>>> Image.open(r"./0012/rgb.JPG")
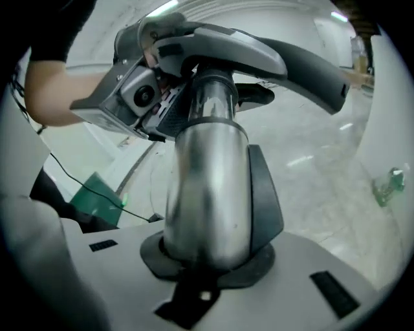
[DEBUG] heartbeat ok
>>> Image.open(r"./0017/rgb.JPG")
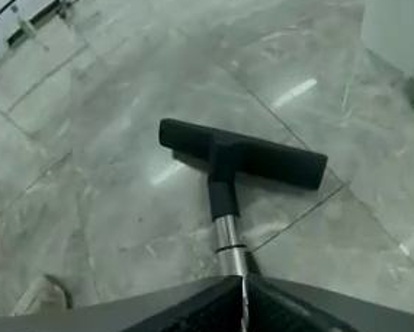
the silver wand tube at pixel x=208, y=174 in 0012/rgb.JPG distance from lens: 11.4 cm
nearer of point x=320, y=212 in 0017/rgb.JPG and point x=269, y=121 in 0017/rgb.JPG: point x=320, y=212 in 0017/rgb.JPG
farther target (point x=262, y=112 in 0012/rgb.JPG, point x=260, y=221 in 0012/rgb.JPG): point x=262, y=112 in 0012/rgb.JPG
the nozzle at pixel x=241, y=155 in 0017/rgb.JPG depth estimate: 29.1 cm
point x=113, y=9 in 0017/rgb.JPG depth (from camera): 110.7 cm
